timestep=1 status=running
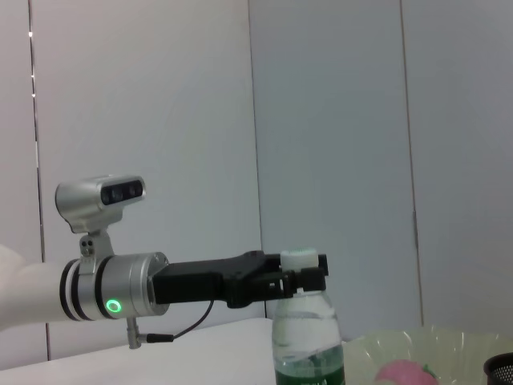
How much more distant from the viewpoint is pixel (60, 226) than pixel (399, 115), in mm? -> 126mm farther.
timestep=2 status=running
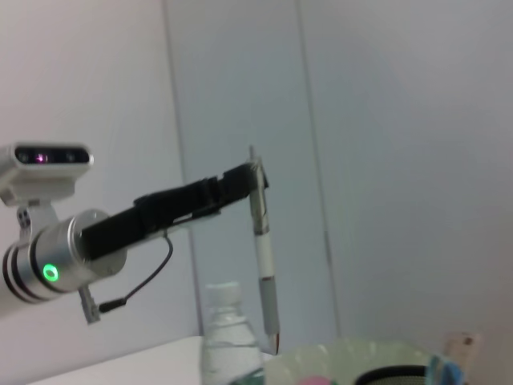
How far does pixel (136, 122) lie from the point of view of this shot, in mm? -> About 959mm from the camera.
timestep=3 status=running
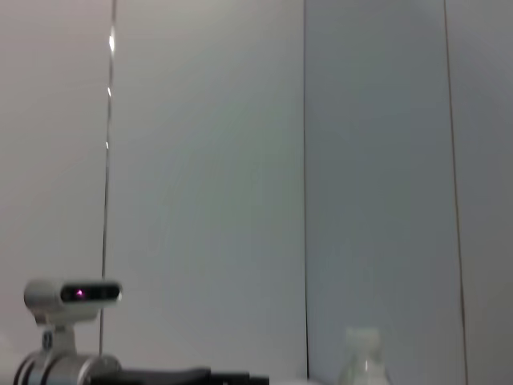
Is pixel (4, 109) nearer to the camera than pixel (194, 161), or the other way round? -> Pixel (4, 109) is the nearer one.
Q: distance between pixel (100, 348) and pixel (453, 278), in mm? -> Around 578mm.
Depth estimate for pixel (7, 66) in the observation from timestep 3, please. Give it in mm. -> That's 805mm.
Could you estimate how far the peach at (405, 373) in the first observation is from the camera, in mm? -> Depth: 463mm.
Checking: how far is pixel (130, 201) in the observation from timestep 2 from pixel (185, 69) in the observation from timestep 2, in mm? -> Around 287mm.
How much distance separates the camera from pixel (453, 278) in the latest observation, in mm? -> Approximately 675mm.
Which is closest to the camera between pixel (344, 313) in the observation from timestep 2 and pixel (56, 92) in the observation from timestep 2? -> Pixel (344, 313) in the observation from timestep 2, I think.
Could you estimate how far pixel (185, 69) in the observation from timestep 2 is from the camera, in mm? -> That's 980mm.
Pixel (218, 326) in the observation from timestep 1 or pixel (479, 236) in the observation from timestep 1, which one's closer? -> I'd say pixel (479, 236) in the observation from timestep 1.
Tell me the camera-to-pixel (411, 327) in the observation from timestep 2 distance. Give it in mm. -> Close to 593mm.
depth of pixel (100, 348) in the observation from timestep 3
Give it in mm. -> About 829mm from the camera.
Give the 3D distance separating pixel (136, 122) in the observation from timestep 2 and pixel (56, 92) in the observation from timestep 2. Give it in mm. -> Around 152mm.
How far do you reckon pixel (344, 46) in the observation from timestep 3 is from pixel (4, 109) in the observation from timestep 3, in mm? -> Roughly 617mm in a straight line.
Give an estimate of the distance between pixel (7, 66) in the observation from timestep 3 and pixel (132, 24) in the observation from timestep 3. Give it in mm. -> 233mm
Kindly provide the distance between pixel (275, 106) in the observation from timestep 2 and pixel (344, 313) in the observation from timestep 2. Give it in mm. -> Straight line: 330mm.
